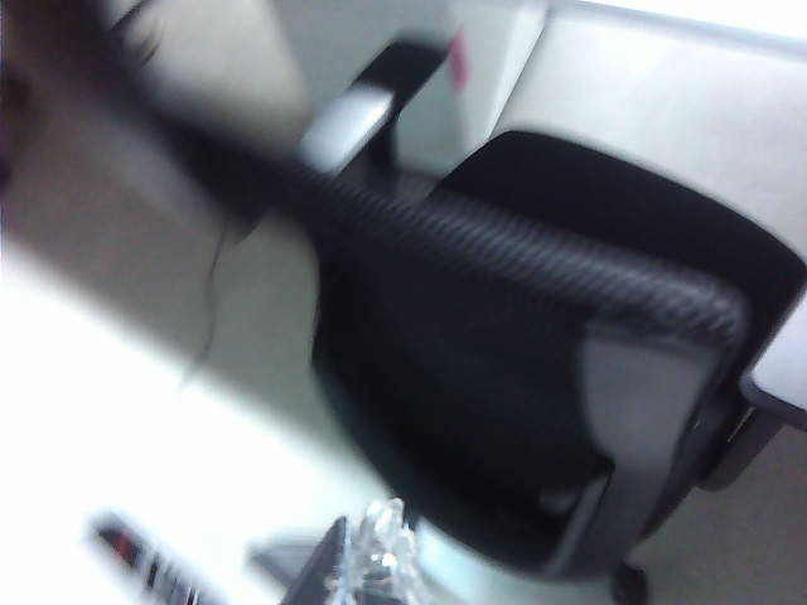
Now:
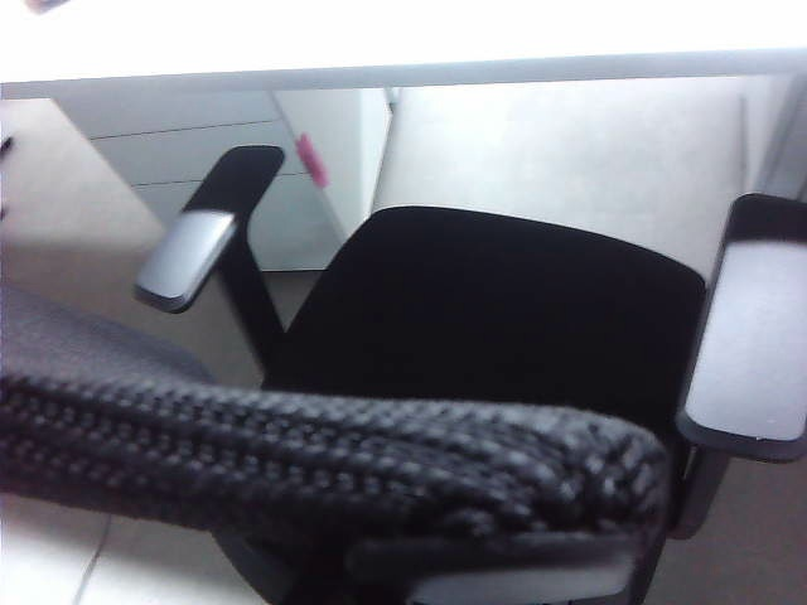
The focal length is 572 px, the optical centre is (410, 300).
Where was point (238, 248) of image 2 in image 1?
[386, 135]
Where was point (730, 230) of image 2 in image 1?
out of view
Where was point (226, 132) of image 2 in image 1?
[385, 21]
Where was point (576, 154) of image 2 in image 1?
[720, 116]
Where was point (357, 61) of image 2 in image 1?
out of view
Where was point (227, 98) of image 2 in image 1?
out of view
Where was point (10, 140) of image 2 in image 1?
out of view
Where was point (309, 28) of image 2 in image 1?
out of view
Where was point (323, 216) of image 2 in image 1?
[452, 122]
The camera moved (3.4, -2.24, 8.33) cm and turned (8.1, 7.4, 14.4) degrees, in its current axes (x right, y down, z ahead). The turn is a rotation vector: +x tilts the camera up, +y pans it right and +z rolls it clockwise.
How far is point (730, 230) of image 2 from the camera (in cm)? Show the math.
Match in image 1: out of view, so can't triangulate
Depth ≈ 51.0 cm
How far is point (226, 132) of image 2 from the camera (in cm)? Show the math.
Match in image 1: (385, 21)
Lens distortion: small
With the camera's turn undone = (385, 21) rotated by (-8.1, -7.4, -14.4) degrees = (257, 133)
Shift in x = 257 - 226 = 31 px
Pixels from centre = 257 - 410 = -153 px
Depth = (focal length * move right - pixels from centre * move ahead) / shift = (572 * 3.4 - (-153) * 8.33) / 31 = (1944.8 - (-1274.49)) / 31 = 3219.29 / 31 = 103.8 cm
